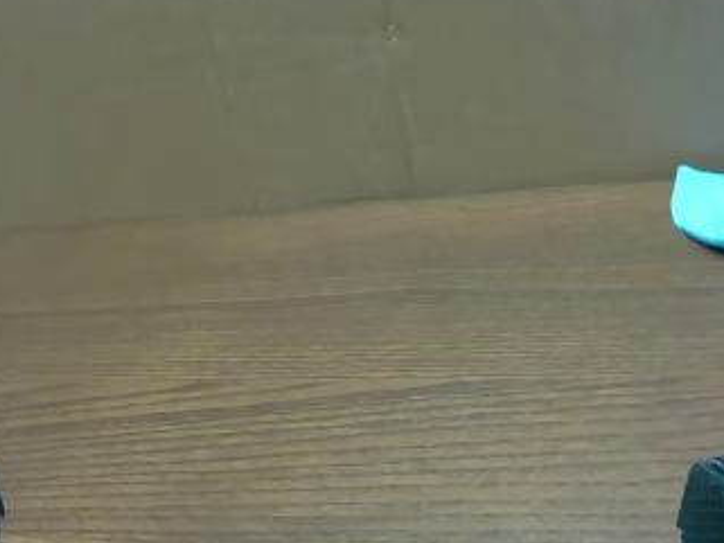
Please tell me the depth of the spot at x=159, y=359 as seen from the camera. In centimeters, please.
about 48.3 centimeters
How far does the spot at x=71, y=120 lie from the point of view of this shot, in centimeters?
about 66.2 centimeters
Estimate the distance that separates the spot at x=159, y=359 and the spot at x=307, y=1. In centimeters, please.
about 30.3 centimeters
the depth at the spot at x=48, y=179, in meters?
about 0.699 meters
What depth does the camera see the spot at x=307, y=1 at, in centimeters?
about 57.3 centimeters
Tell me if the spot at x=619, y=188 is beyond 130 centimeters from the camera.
no
